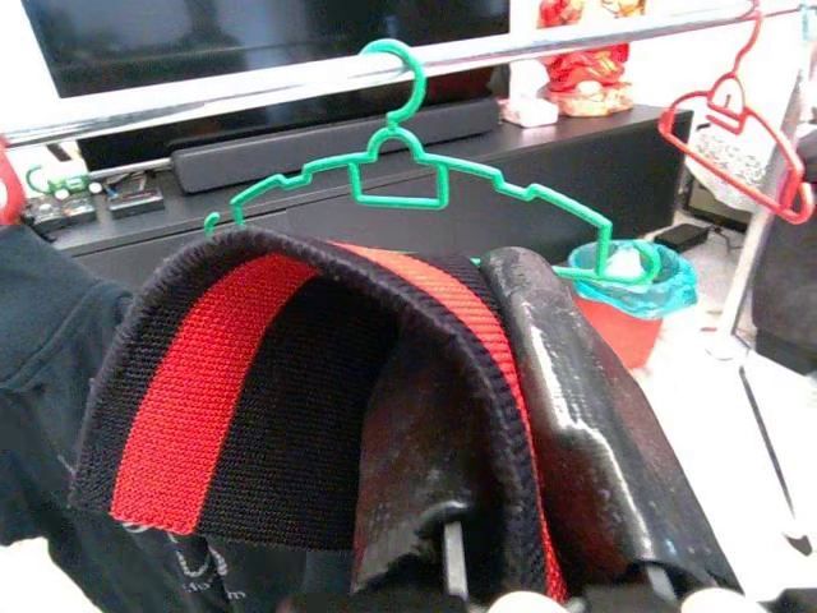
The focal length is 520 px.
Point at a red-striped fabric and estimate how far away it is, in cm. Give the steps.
Position in the image: (180, 428)
Endpoints: (160, 367), (235, 402)
Apparent size = sqrt((235 - 160)^2 + (402 - 367)^2) = 83 px
True size ≈ 1.3 cm
Distance = focal length * true size / apparent size = 520 * 1.3 / 83 = 8.1 cm
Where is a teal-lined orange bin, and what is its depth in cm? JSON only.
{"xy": [626, 313], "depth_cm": 114.2}
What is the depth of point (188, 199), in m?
0.981
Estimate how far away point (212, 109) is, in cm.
33.1
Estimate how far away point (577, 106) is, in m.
1.361
